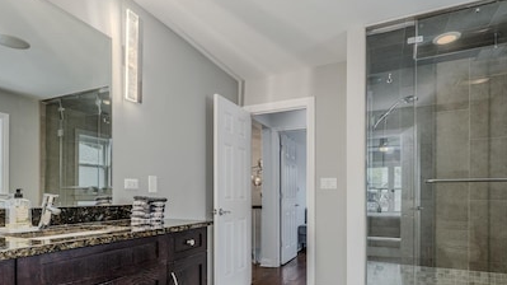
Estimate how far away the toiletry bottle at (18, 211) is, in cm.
154.4
